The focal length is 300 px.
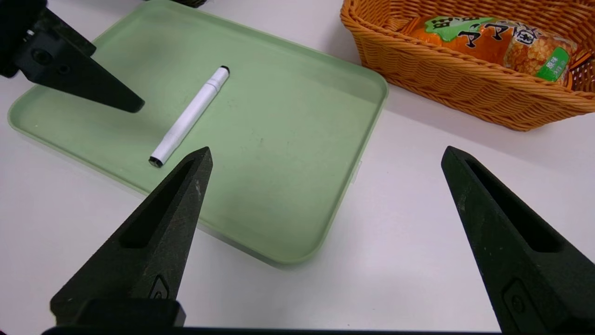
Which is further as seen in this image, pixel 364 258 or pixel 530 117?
pixel 530 117

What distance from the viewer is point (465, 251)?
0.942 ft

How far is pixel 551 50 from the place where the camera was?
0.307 meters

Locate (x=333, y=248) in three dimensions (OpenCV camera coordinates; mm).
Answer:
(32, 74, 284)

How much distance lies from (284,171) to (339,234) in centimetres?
8.6

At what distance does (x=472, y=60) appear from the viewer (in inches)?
11.53

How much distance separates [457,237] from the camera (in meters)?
0.295

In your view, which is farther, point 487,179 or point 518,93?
point 518,93

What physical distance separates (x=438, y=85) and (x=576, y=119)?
0.624 feet

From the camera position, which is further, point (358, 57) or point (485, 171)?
point (358, 57)

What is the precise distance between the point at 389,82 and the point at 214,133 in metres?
0.234

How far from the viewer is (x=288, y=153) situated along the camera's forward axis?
33.3 centimetres

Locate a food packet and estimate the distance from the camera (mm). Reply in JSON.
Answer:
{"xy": [492, 41], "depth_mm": 329}

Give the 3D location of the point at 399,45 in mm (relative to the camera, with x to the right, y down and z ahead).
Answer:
(101, -126, 306)

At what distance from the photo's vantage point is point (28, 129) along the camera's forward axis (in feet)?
1.101

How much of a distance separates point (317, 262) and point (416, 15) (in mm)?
383

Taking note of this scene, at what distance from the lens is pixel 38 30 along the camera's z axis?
155 mm

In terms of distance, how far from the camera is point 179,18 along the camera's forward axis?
1.454 feet
